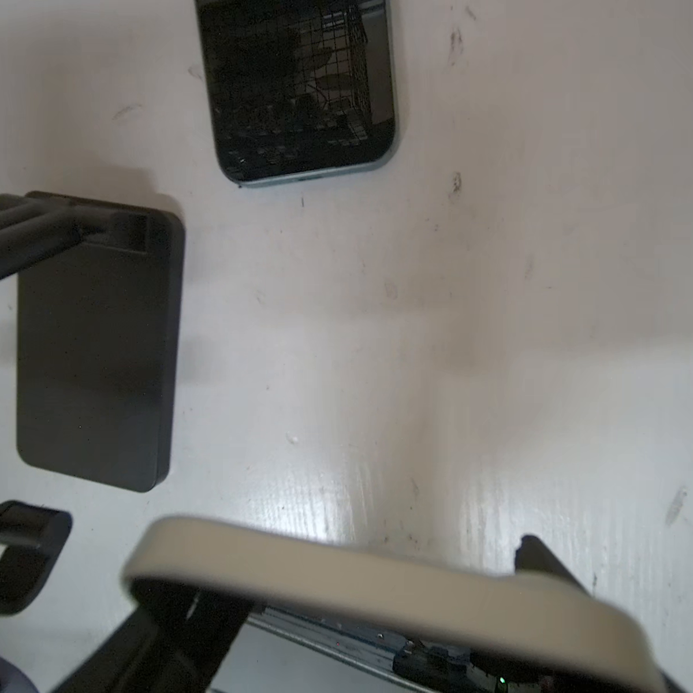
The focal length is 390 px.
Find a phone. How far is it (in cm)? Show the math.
Position in the image: (298, 59)
Edges: (208, 94), (392, 80)
Span in pixels = √((392 − 208)² + (94 − 80)²) = 185 px
Actual span ≈ 7.0 cm
Distance from the camera = focal length × actual span ÷ span in pixels = 390 × 7.0 ÷ 185 = 14.8 cm
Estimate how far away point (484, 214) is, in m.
0.149
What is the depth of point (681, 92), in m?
0.137
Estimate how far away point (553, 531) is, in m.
0.161
